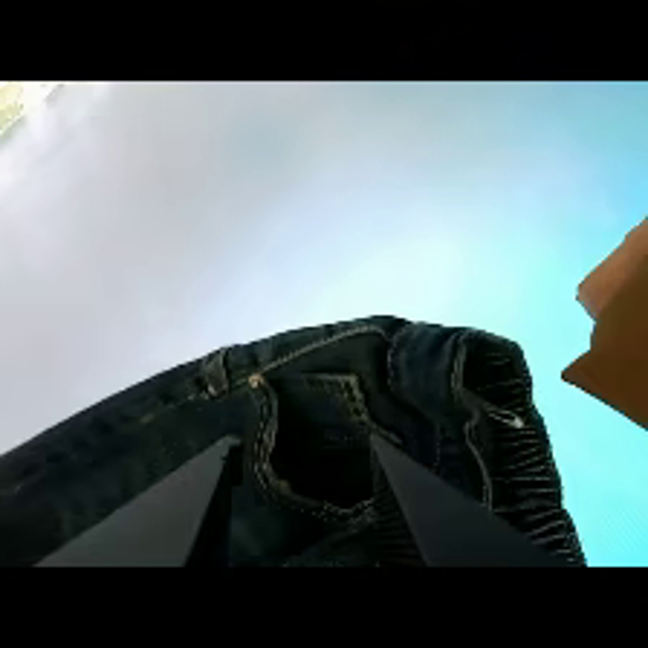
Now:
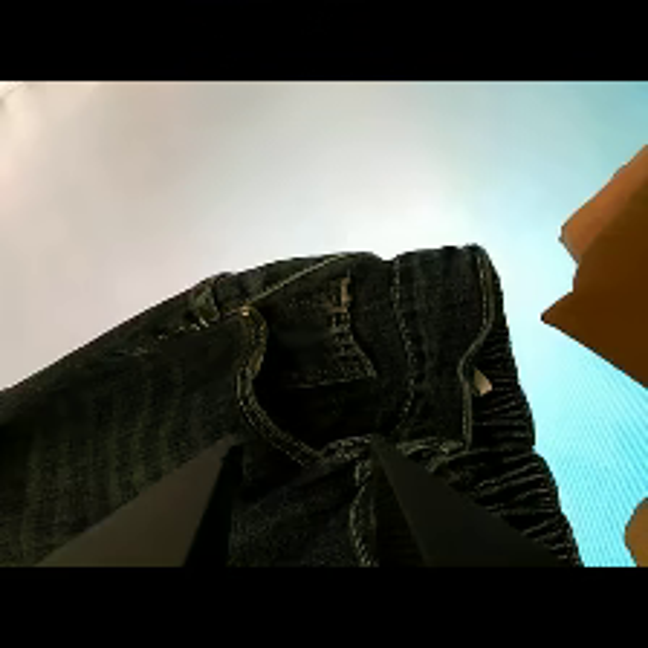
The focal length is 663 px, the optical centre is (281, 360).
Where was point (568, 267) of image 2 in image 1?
[586, 324]
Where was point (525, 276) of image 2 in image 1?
[543, 333]
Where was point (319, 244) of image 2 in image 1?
[342, 305]
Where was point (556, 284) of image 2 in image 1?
[575, 342]
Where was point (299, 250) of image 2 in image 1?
[322, 311]
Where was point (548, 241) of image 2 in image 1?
[565, 299]
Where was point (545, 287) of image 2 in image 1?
[564, 344]
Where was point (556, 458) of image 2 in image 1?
[584, 515]
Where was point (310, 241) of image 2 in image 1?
[333, 303]
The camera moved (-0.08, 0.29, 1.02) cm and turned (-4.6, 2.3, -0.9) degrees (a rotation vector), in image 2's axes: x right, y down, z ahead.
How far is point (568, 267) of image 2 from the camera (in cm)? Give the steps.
Match in image 1: (586, 324)
Lens distortion: small
With the camera's turn undone = (586, 324) rotated by (4.6, -2.3, 0.9) degrees = (557, 276)
Parallax in x = 557 − 568 = -11 px
Pixels from centre = 557 − 281 = 276 px
Depth = (focal length × move right − pixels from centre × move ahead) ÷ parallax = (663 × (-0.08) − 276 × 1.02) ÷ (-11) = (-53.04 − 281.52) ÷ (-11) = -334.56 ÷ (-11) = 30.4 cm
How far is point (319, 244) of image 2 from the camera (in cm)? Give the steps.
Match in image 1: (342, 305)
Lens distortion: small
With the camera's turn undone = (342, 305) rotated by (4.6, -2.3, 0.9) degrees = (317, 252)
Parallax in y = 252 − 244 = 8 px, too small to triangulate
Depth by eye ≈ 37.2 cm
